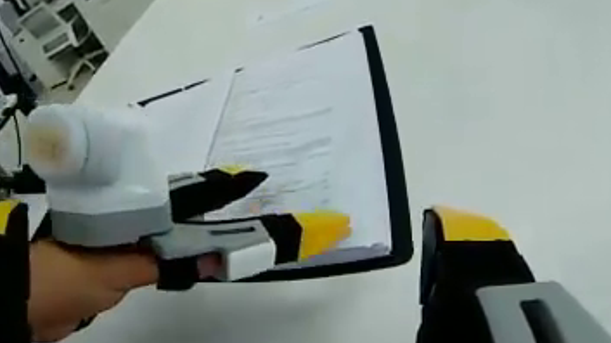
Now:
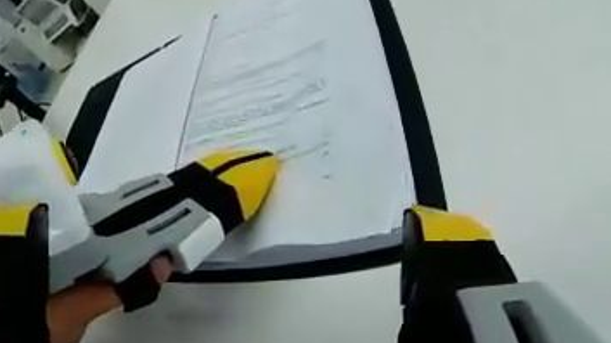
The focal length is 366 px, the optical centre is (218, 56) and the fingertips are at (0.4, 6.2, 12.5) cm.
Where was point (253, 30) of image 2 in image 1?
[271, 89]
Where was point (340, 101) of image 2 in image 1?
[339, 154]
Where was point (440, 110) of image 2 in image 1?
[414, 169]
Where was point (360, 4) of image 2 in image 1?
[364, 81]
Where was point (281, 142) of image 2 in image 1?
[289, 178]
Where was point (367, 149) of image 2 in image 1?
[357, 191]
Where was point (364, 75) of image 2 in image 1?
[360, 138]
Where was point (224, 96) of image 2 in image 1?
[243, 139]
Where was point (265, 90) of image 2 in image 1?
[278, 138]
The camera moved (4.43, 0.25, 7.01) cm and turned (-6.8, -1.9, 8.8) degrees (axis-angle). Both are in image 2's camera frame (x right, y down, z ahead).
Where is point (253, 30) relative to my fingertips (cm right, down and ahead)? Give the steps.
Same point in image 1: (271, 89)
Lens distortion: small
Without the rotation = (271, 89) rotated by (6.8, 1.9, -8.8) degrees = (284, 36)
Disparity in x = 284 - 253 = 31 px
Pixels from centre = 284 - 218 = 66 px
Depth = (focal length × move right - pixels from centre × move ahead) / disparity = (366 × 4.43 - 66 × 7.01) / 31 = (1621.38 - 462.66) / 31 = 1158.72 / 31 = 37.4 cm
Right of the camera = (x - centre x) × depth / focal length = (253 - 218) × 37.4 / 366 = 3.6 cm
Down from the camera = (y - centre y) × depth / focal length = (30 - 56) × 37.4 / 366 = -2.7 cm
Offset = (right, down, depth) - fingertips = (3.6, -2.7, 37.4) - (0.4, 6.2, 12.5) = (3.2, -8.9, 24.9) cm
Would closing now pinch that exact spot? no
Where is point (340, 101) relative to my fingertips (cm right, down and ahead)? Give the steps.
Same point in image 1: (339, 154)
Lens distortion: too large to triangulate
Depth ≈ 23.3 cm
Right of the camera ≈ 8.1 cm
Down from the camera ≈ 3.0 cm
Offset = (right, down, depth) - fingertips = (8.1, 3.0, 23.3) - (0.4, 6.2, 12.5) = (7.7, -3.2, 10.8) cm
Would closing now pinch that exact spot? no
